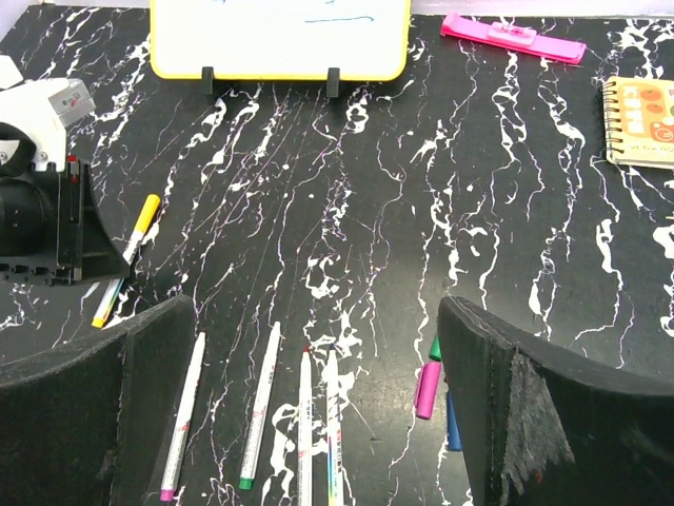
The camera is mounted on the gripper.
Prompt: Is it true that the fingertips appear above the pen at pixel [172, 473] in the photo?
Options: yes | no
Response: yes

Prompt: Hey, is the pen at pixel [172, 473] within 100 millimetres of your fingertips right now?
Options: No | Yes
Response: No

